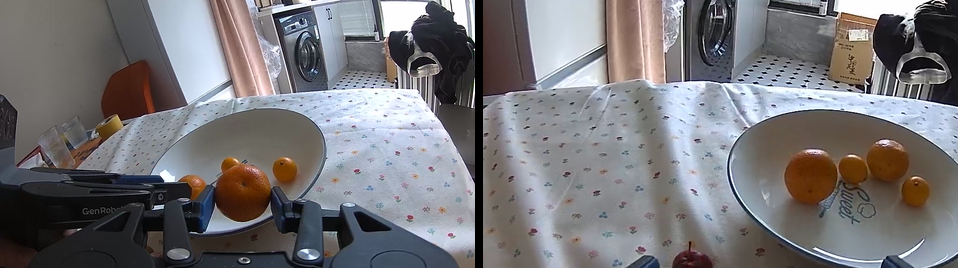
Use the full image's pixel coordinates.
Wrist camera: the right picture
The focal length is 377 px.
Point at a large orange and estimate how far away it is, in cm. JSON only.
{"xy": [810, 175], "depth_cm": 28.5}
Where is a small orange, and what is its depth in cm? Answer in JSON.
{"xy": [853, 169], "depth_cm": 32.2}
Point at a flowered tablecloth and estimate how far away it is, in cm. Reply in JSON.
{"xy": [549, 187], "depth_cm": 29.1}
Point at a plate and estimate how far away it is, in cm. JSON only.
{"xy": [953, 248], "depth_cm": 23.7}
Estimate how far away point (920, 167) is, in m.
0.333
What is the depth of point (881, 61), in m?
1.171
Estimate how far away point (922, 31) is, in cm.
109.0
